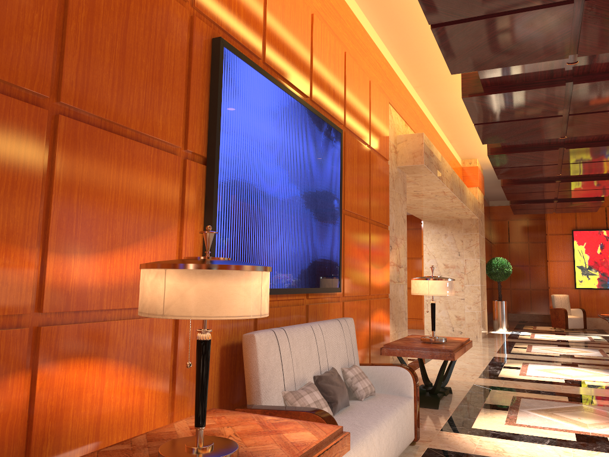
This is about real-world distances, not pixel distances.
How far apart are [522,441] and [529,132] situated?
14.3 feet

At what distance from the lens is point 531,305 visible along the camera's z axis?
58.8 ft

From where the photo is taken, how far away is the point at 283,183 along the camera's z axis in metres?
3.64

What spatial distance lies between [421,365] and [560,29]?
12.2ft

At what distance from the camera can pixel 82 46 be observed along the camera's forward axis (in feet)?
7.02

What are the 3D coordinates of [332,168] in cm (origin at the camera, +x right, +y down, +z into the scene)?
(24, -33, 452)

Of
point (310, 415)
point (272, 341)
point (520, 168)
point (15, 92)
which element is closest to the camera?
point (15, 92)

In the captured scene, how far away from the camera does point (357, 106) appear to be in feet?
17.6

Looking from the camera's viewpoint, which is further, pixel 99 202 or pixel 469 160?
pixel 469 160

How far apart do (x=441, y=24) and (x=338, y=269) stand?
220 centimetres

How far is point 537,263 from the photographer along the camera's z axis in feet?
59.0

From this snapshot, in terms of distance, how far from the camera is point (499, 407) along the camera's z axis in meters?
5.27

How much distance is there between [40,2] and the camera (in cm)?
197

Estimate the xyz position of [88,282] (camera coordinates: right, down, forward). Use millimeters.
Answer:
(-869, 304, 2120)

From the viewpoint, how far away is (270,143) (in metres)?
3.49

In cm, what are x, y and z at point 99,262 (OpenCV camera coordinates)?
(-85, 23, 218)

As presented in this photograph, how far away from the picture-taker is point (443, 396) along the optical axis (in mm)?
5751

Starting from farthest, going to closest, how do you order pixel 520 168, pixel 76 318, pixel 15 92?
pixel 520 168
pixel 76 318
pixel 15 92

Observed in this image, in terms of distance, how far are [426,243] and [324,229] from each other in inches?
352

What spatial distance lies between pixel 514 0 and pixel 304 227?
227 centimetres

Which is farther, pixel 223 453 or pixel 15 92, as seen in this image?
pixel 15 92

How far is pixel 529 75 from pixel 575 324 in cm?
1141

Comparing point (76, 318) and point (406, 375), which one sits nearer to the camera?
point (76, 318)
